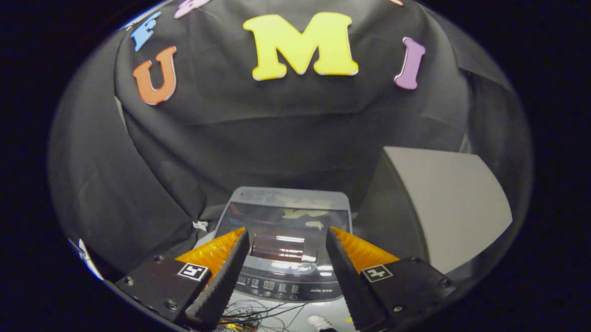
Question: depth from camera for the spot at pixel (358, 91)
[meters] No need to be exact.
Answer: 0.51 m

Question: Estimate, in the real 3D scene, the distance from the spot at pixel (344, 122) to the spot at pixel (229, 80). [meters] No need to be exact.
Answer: 0.48 m

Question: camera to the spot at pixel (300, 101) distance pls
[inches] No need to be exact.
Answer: 22 in

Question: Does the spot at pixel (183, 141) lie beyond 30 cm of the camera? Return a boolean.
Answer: True

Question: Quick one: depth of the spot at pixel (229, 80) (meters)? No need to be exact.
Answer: 0.47 m

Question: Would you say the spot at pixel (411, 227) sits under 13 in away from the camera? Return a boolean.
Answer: True

